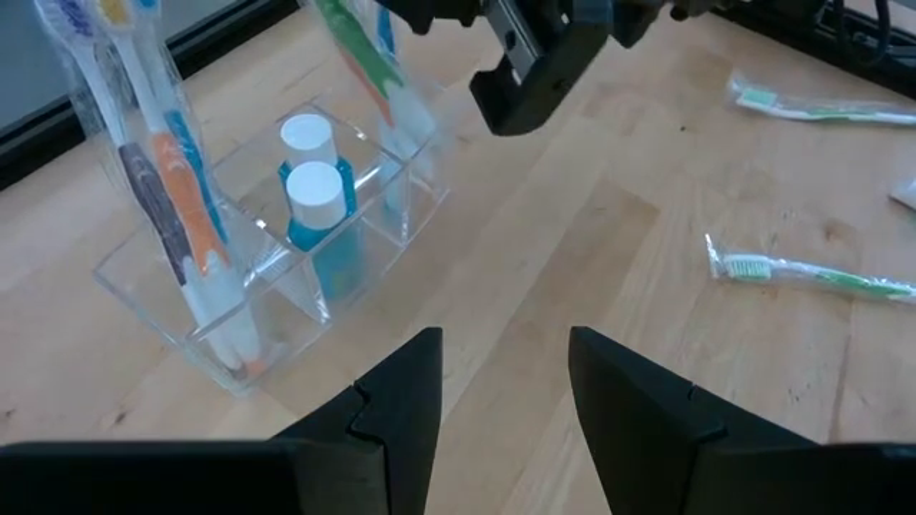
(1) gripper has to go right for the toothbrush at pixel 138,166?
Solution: No.
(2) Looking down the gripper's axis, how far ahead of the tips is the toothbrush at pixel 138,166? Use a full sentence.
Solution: The forward offset of the toothbrush at pixel 138,166 from the gripper's fingertips along the gripper's pointing direction is 3.0 in.
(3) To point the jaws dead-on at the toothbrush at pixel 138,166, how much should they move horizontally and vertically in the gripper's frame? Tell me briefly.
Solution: Shift 5.2 in to the left and 1.2 in up.
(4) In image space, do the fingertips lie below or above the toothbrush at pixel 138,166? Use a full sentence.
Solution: The fingertips appear below the toothbrush at pixel 138,166 in the frame.
